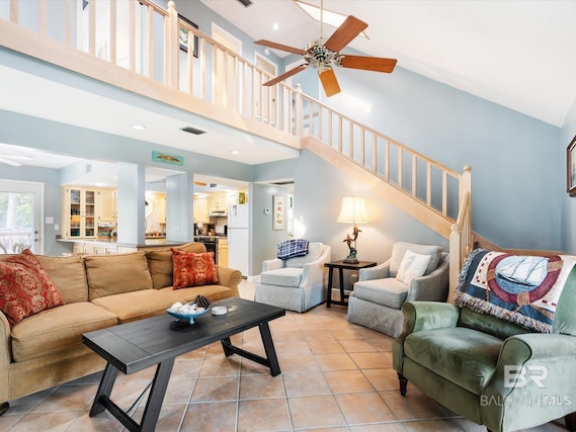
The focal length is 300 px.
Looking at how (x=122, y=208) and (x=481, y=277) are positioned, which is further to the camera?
(x=122, y=208)

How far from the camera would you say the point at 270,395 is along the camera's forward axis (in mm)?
2017

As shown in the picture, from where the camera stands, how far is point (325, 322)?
3519mm

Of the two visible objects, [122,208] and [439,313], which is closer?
[439,313]

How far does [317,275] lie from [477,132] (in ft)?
10.4

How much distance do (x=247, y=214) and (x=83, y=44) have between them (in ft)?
14.1

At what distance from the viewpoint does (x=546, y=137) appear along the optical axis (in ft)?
13.0

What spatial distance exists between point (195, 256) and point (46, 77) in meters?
2.05

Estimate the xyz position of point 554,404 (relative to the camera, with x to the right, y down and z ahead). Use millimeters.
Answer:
(1369, 970, 1566)

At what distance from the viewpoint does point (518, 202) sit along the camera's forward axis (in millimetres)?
4185

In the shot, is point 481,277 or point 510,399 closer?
point 510,399

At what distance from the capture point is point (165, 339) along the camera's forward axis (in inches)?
69.2

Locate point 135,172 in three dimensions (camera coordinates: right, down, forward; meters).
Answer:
(-2.20, -0.62, 4.23)

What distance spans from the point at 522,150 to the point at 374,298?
300 cm

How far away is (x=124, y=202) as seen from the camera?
4.44 metres

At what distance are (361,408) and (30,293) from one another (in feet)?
8.02

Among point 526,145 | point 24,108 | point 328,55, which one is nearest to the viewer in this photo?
point 328,55

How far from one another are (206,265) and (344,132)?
3.78m

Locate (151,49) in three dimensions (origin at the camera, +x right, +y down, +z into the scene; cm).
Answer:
(-135, -164, 290)

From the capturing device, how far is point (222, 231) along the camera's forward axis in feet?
26.1

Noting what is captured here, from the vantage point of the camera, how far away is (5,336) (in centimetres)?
178

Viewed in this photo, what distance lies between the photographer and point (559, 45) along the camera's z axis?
7.46 ft

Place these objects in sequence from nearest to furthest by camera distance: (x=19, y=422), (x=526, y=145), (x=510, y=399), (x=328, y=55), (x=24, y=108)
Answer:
1. (x=510, y=399)
2. (x=19, y=422)
3. (x=328, y=55)
4. (x=24, y=108)
5. (x=526, y=145)
